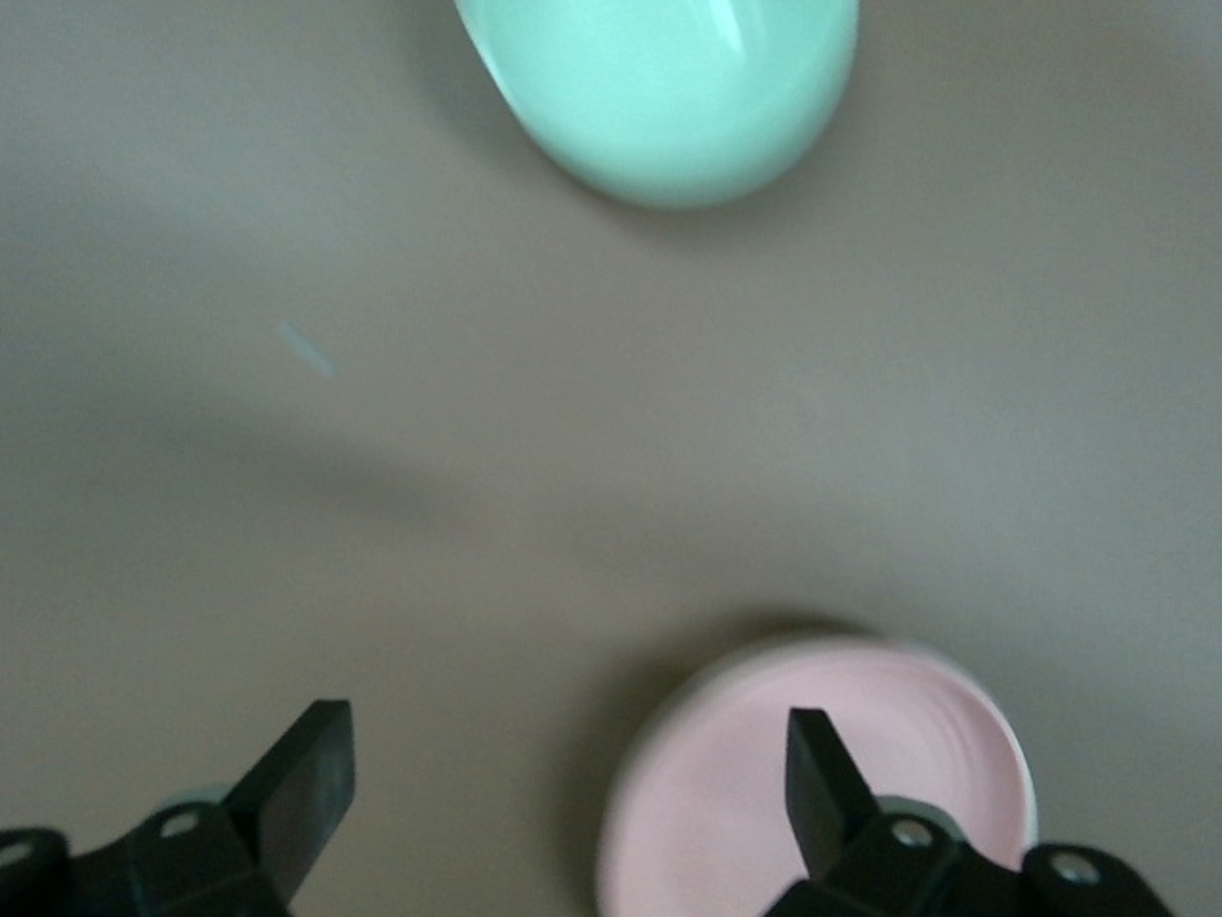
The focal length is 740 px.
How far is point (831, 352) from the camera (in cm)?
32.2
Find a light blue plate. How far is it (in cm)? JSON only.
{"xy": [676, 104], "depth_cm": 28.7}
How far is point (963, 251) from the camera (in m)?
0.322
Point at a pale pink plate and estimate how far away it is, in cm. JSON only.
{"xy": [697, 841], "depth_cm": 31.9}
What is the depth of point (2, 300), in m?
0.287
